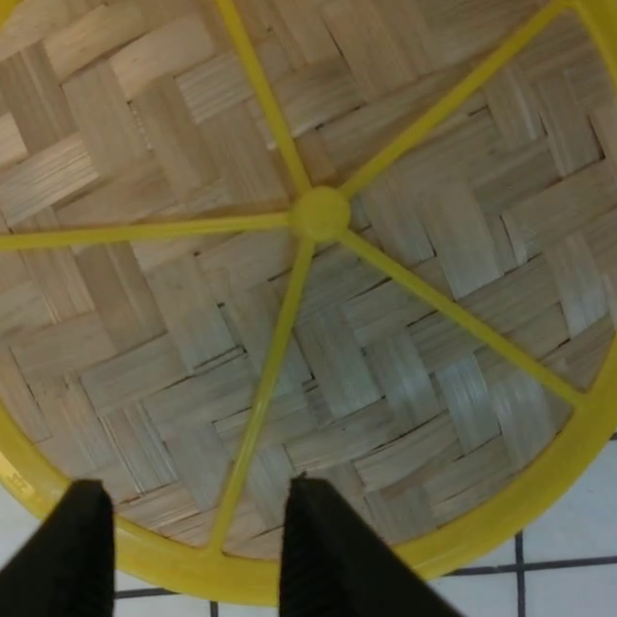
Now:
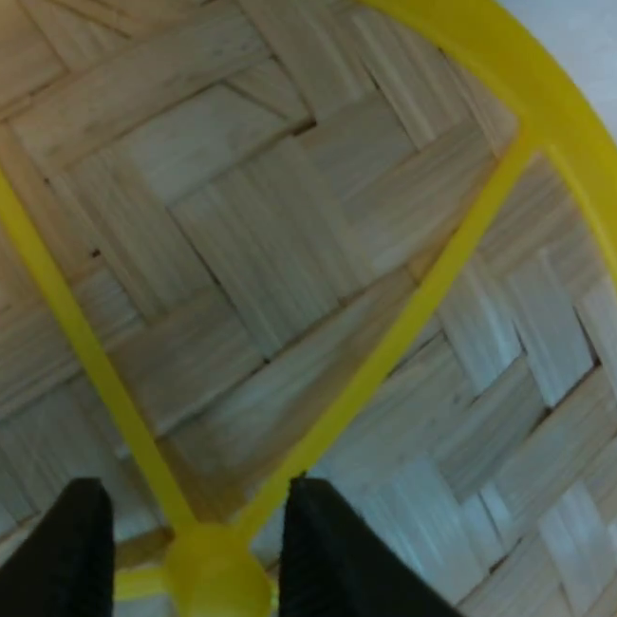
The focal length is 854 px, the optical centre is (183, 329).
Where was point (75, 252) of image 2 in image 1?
[258, 27]
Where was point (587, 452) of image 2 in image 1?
[588, 213]
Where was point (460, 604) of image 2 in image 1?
[480, 289]
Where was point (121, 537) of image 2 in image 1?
[264, 198]
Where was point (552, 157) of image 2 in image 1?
[580, 12]
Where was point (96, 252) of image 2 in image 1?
[270, 29]
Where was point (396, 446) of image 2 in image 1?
[446, 173]
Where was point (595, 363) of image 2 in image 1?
[601, 156]
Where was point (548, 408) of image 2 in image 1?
[559, 177]
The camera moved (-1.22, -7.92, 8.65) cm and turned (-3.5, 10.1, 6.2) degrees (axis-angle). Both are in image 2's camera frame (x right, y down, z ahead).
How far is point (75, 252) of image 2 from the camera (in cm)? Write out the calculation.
In image 1: (258, 27)
Lens distortion: small
With the camera's turn undone = (258, 27) rotated by (3.5, -10.1, -6.2) degrees = (70, -33)
Parallax in y = -33 - 252 = -285 px
Pixels from centre = -33 - 329 = -362 px
Depth = (focal length * move down - pixels from centre * move ahead) / parallax = (854 * (-7.92) - (-362) * 8.65) / (-285) = (-6763.68 - (-3131.3)) / (-285) = -3632.38 / (-285) = 12.7 cm
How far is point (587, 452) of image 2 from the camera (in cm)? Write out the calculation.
In image 1: (588, 213)
Lens distortion: small
With the camera's turn undone = (588, 213) rotated by (3.5, -10.1, -6.2) degrees = (403, 135)
Parallax in y = 135 - 452 = -317 px
Pixels from centre = 135 - 329 = -194 px
Depth = (focal length * move down - pixels from centre * move ahead) / parallax = (854 * (-7.92) - (-194) * 8.65) / (-317) = (-6763.68 - (-1678.1)) / (-317) = -5085.58 / (-317) = 16.0 cm
